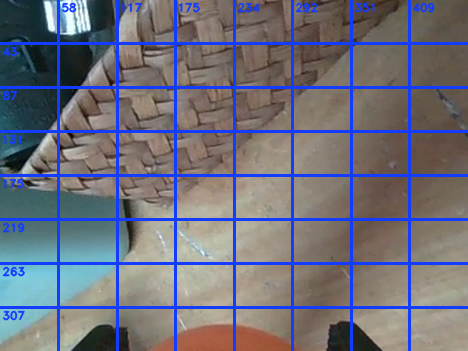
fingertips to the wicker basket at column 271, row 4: 4.2 inches
